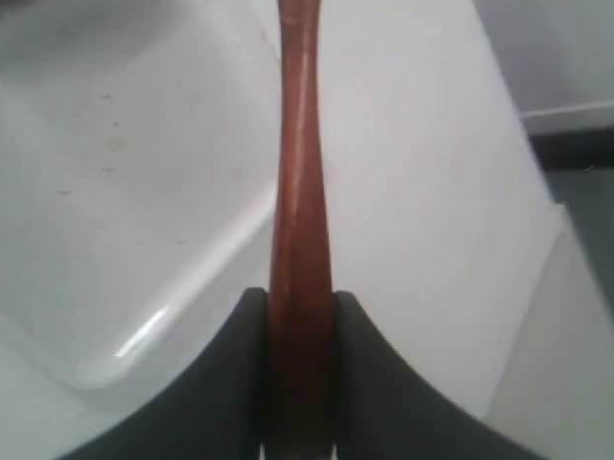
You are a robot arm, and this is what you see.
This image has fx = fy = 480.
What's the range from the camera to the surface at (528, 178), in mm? 640 millimeters.
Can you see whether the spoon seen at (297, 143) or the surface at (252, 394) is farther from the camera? The spoon seen at (297, 143).
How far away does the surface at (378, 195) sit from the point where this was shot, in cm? 45.6 centimeters.
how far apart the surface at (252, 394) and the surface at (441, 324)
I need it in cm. 46.0 centimeters.
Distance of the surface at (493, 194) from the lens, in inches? 23.0 inches.
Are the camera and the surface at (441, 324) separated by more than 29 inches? Nope.
